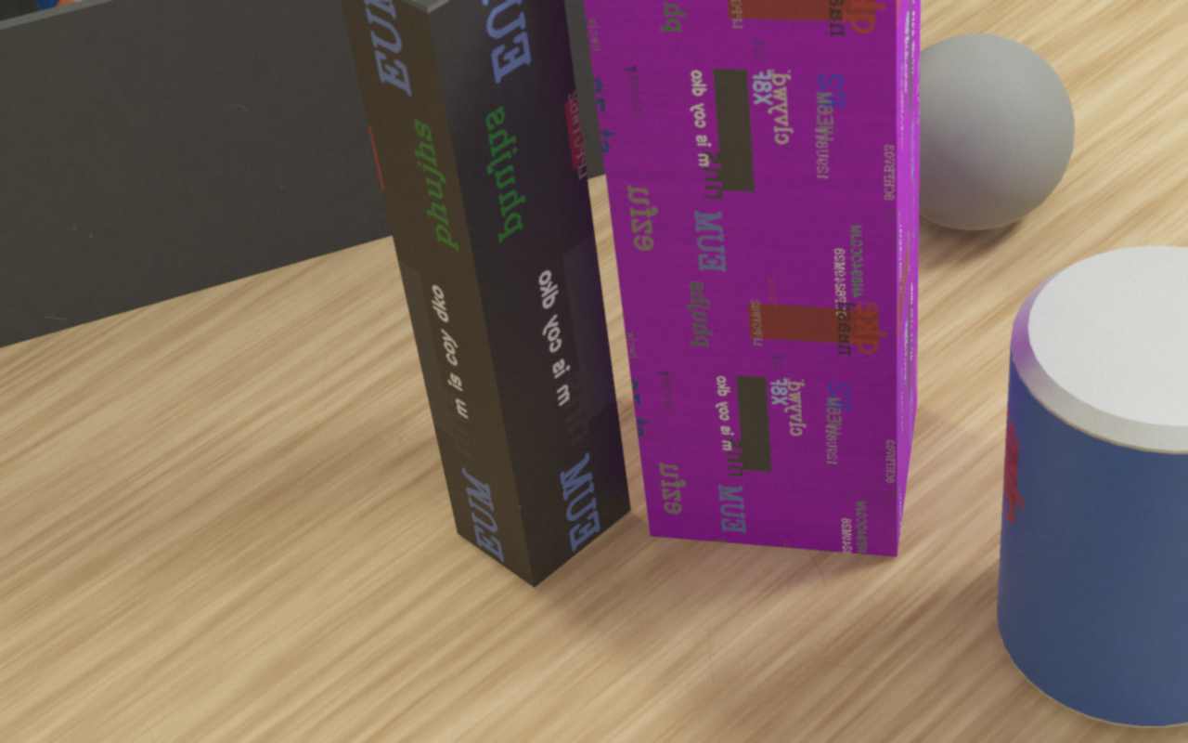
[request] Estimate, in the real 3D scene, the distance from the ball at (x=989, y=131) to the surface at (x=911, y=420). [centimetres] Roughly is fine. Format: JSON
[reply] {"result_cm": 10}
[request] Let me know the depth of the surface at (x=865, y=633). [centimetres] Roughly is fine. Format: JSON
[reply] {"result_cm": 55}
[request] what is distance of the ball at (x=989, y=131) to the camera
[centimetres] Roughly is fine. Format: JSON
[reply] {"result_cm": 63}
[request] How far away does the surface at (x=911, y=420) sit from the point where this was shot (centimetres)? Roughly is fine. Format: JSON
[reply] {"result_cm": 60}
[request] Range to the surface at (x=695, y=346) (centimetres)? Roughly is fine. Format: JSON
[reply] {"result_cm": 53}
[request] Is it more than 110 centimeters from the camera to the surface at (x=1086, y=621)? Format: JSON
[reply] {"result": false}
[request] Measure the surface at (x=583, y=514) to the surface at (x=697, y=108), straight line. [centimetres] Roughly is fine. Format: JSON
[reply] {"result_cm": 15}
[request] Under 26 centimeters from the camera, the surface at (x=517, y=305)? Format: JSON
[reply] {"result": false}
